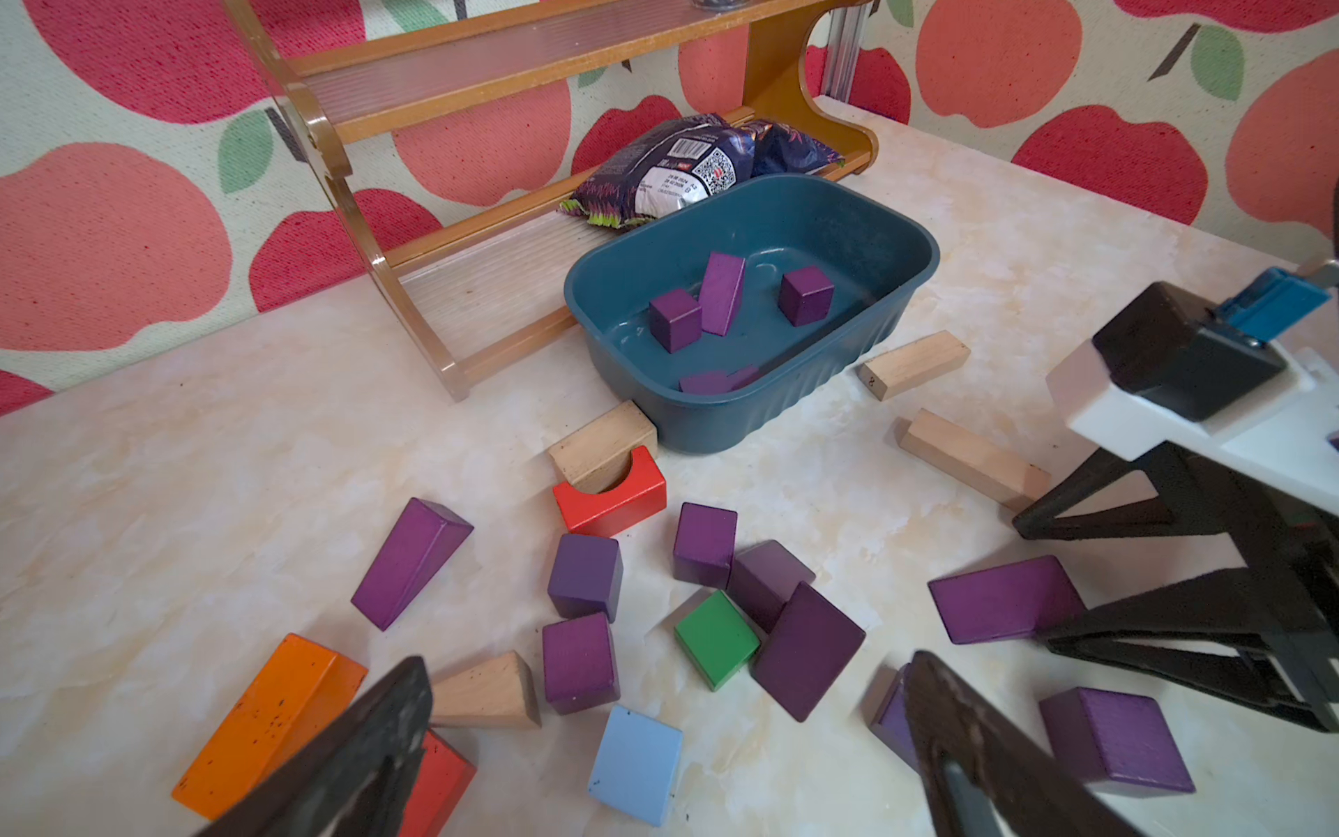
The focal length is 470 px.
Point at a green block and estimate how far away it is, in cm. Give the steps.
Location: (717, 639)
Endpoints: (690, 659), (742, 615)
Size in the image = sqrt((742 - 690)**2 + (659 - 615)**2) = 68 px
Physical size ~ 3.1 cm
Depth = focal length * physical size / size in the image = 470 * 3.1 / 68 = 21.4 cm
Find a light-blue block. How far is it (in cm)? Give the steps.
Location: (634, 752)
Endpoints: (598, 753), (675, 778)
Size in the image = sqrt((675 - 598)**2 + (778 - 753)**2) = 81 px
Physical size ~ 3.1 cm
Depth = focal length * physical size / size in the image = 470 * 3.1 / 81 = 18.0 cm
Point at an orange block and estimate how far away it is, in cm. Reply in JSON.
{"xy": [273, 714], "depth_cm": 19.4}
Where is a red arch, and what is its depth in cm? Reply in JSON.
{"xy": [607, 501], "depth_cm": 25.2}
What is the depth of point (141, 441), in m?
0.32
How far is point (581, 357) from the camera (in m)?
0.36
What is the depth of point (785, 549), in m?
0.25
